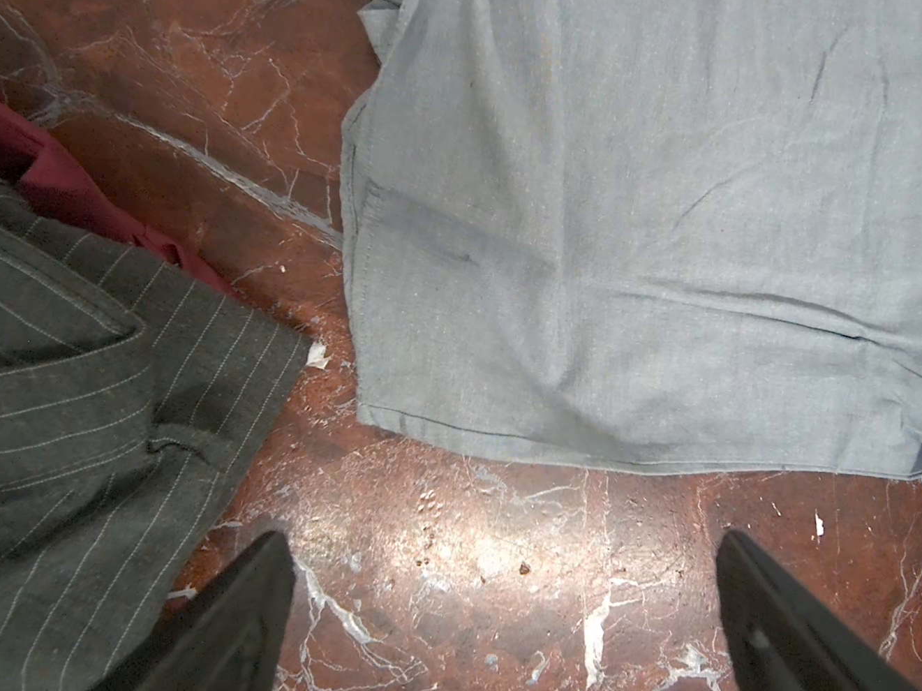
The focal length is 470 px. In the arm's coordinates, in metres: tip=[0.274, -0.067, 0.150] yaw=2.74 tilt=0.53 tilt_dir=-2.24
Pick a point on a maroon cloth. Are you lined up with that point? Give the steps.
Maroon cloth: at (40, 170)
Spot straight below the gripper: (459, 429)
Offset right in the image ~ -0.147 m
Offset up in the image ~ 0.094 m
Image right, in the arm's axes = (cos(yaw), sin(yaw)) = (cos(2.74), sin(2.74)) = (-0.920, 0.391)
Image up, in the arm's axes = (-sin(yaw), cos(yaw)) = (-0.391, -0.920)
Move = offset right * image right + offset up * image up = -0.147 * (-0.920, 0.391) + 0.094 * (-0.391, -0.920) = (0.098, -0.144) m
New position = tip + move = (0.274, -0.067) + (0.098, -0.144) = (0.372, -0.211) m
Length of the move = sqrt(0.098**2 + (-0.144)**2) = 0.174 m
Lined up (within 0.02 m)? 0.174 >= 0.02, so no
